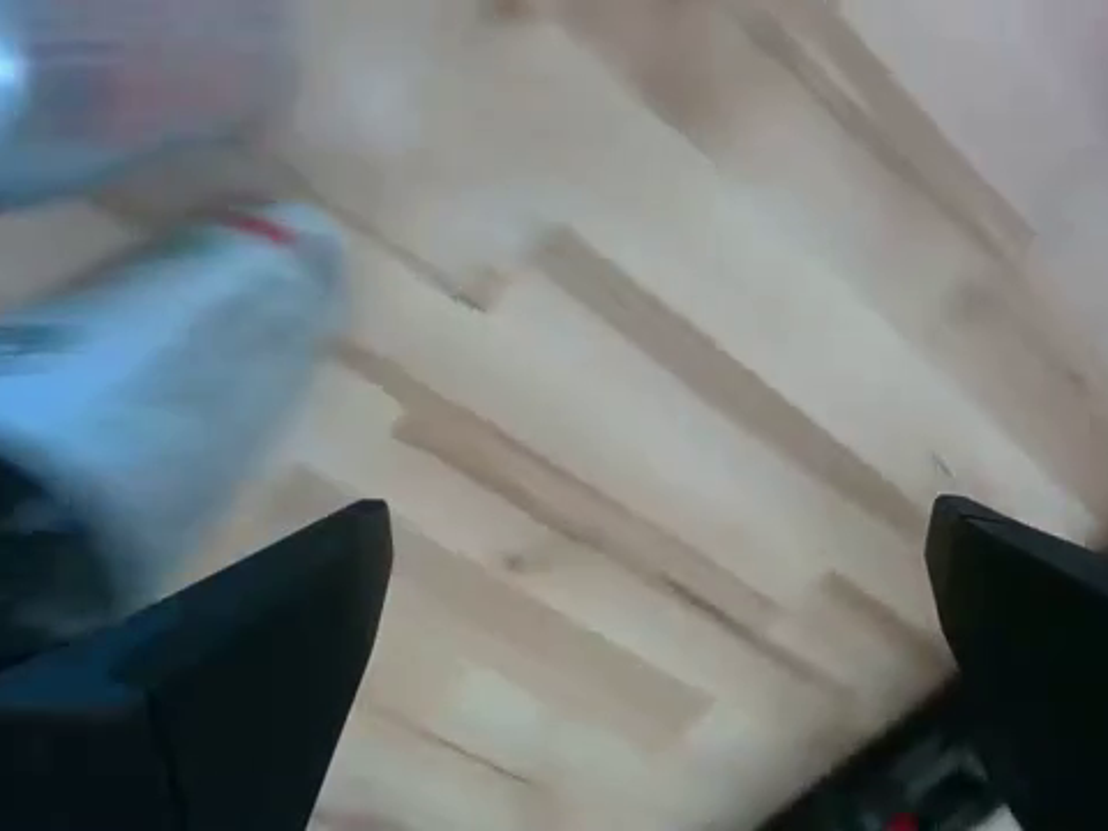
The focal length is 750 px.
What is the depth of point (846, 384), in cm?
29.3
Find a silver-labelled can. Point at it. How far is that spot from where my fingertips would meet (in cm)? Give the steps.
Where the fingertips would meet: at (673, 547), depth ~ 10.9 cm
Silver-labelled can: at (114, 395), depth ~ 12.6 cm
Forward = object depth - fingertip depth = 12.6 - 10.9 = 1.7 cm
Right of the fingertips ~ -9.3 cm
Down from the fingertips ~ -2.2 cm
Straight-line distance = sqrt(forward**2 + right**2 + down**2) = sqrt(1.7**2 + (-9.3)**2 + (-2.2)**2) = 9.7 cm
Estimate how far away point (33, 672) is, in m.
0.061
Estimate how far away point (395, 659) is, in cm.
33.5
